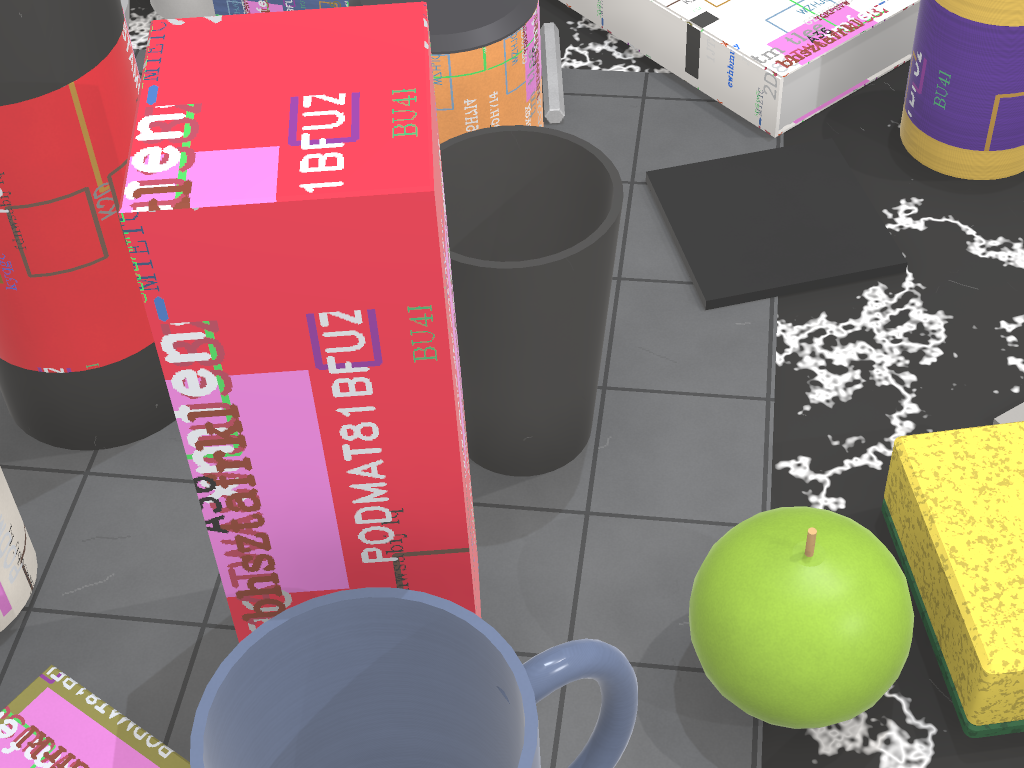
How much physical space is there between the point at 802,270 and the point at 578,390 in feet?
0.434

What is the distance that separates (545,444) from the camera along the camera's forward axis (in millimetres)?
551

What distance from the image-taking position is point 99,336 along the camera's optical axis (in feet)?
1.787

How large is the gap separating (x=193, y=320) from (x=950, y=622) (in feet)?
0.833

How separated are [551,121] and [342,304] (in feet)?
1.189

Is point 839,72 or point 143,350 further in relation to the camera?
point 839,72

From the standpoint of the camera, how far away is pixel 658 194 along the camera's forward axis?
0.660 metres

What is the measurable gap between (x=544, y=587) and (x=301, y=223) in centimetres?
22.2

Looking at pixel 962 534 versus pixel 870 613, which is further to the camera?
pixel 962 534

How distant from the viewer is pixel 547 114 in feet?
2.295

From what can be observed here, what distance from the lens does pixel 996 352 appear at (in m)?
0.597

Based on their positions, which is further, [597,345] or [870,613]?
[597,345]

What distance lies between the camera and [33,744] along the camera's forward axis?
46.5 centimetres

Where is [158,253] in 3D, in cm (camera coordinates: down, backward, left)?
(-2.8, -34.4, 7.5)

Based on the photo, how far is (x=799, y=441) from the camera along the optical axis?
57.1cm

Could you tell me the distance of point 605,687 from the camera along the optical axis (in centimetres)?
42.0

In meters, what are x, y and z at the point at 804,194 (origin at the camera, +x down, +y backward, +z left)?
(-0.077, -0.656, -0.118)
